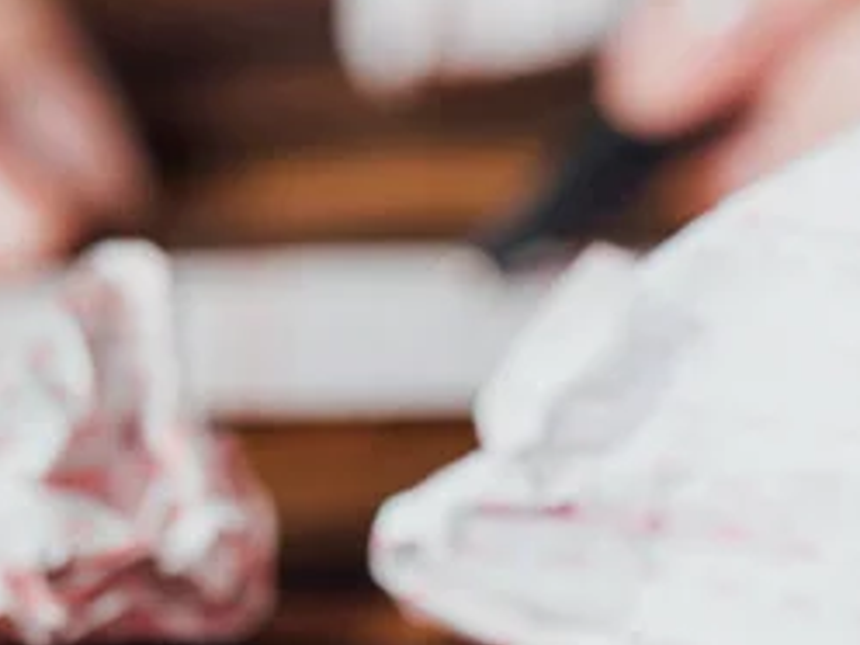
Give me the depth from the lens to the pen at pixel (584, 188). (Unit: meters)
0.37 m
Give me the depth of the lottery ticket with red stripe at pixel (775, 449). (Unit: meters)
0.27 m
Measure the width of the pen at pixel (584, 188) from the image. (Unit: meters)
0.01 m
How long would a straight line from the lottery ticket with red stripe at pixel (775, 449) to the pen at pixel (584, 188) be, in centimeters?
10 cm
